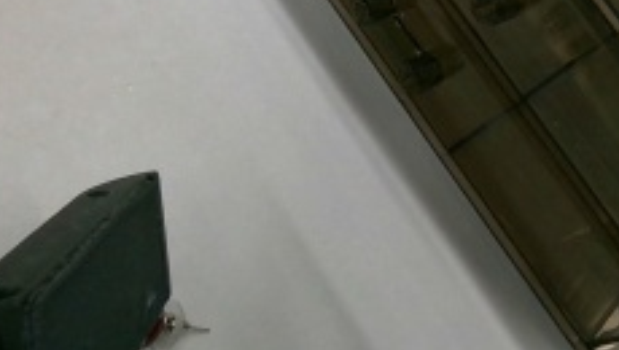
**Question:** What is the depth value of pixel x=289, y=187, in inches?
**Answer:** Looks like 6.2 in.

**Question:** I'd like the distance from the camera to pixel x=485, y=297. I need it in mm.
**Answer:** It's roughly 168 mm from the lens.

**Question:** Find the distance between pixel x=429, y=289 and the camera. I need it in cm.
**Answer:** Maybe 16.2 cm.

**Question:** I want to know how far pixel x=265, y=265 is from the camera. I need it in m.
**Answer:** About 0.146 m.

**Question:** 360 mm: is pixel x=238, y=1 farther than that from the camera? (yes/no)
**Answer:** no

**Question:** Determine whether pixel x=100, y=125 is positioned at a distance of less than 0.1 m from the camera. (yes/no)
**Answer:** no

